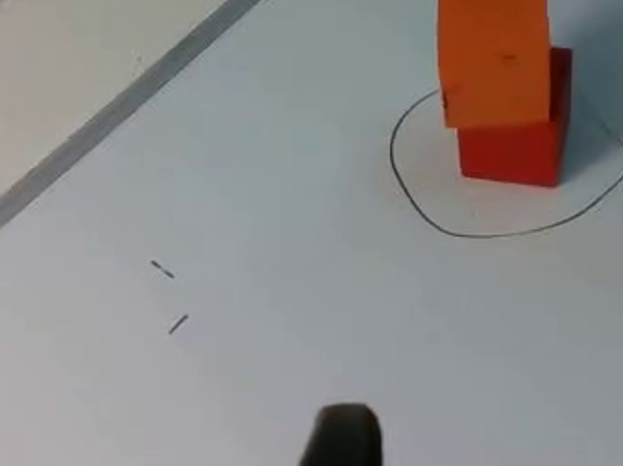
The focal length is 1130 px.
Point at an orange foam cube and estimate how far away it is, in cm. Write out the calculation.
Position in the image: (492, 19)
Edges: (439, 54), (550, 47)
Span in pixels = √((550 − 439)² + (54 − 47)²) = 111 px
True span ≈ 4.8 cm
Distance from the camera = focal length × true span / span in pixels = 1130 × 4.8 / 111 = 48.9 cm
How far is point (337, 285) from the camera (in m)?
0.556
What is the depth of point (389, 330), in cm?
53.7
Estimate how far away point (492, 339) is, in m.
0.526
